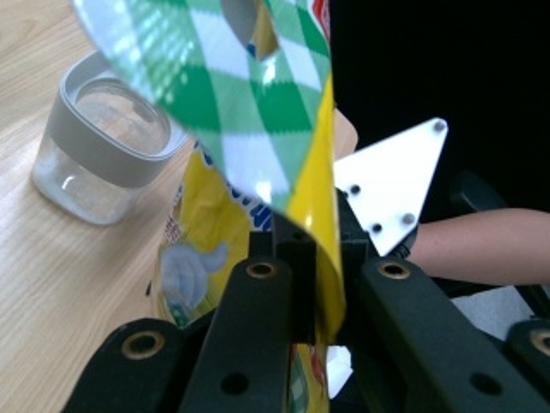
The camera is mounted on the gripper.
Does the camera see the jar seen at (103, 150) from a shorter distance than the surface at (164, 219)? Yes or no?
Yes
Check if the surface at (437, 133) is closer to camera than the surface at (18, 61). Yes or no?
Yes
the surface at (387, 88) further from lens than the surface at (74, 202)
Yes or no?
Yes
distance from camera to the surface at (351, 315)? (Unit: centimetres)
8.1
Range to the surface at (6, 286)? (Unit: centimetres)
22.9
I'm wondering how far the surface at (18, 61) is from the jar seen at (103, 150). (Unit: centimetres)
16.9
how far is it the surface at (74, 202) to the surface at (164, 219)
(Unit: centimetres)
7.7
